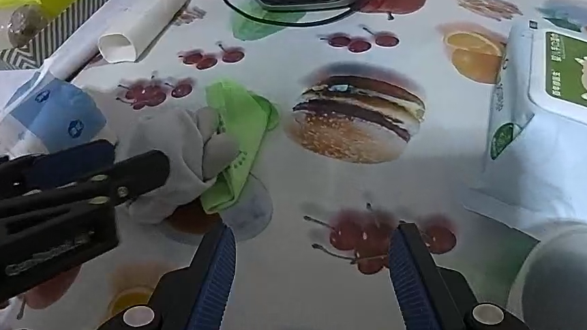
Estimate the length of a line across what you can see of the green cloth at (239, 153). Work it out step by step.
True size ≈ 7.5 cm
Edges: (237, 201), (243, 87)
Size in the image = √((243 − 237)² + (201 − 87)²) = 114 px
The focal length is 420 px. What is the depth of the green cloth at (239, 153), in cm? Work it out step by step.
Distance from the camera = focal length × true size / size in the image = 420 × 7.5 / 114 = 27.6 cm
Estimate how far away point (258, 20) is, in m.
0.418
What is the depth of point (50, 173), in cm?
19.8
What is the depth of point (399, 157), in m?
0.265
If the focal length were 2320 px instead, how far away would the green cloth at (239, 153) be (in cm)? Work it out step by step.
Distance from the camera = focal length × true size / size in the image = 2320 × 7.5 / 114 = 152.6 cm
